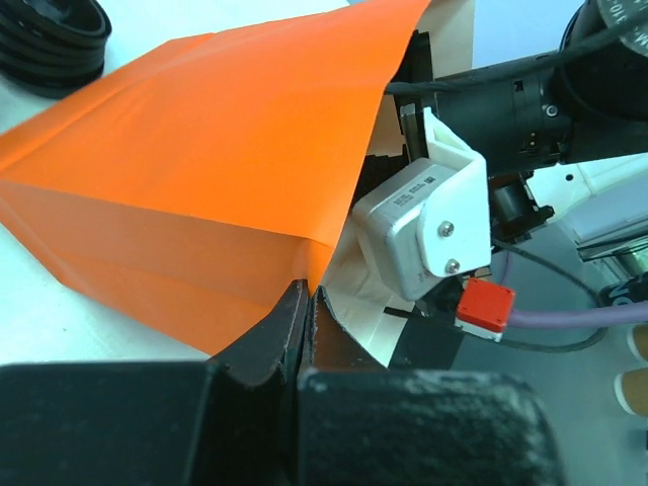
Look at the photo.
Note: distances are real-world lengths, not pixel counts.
What's the as-the-crow-flies distance from pixel (259,369) to pixel (160,191)?
135 millimeters
What's the as-the-crow-flies distance from pixel (404,89) to pixel (438,218)?
77 millimeters
What's the as-the-crow-flies distance from pixel (293,266) to pixel (549,254)?
652 millimeters
camera to pixel (549,254) longer than camera to pixel (438,218)?
yep
Does pixel (404,89) sit beyond the 90 millimeters mark from the camera?
yep
Determine whether pixel (293,266) is located at a distance greater than 290 millimeters from the camera.
nope
Which is farther away in this picture, pixel (82,433) or pixel (259,369)?
pixel (259,369)
Estimate the camera's range to pixel (160,191).
182 millimeters
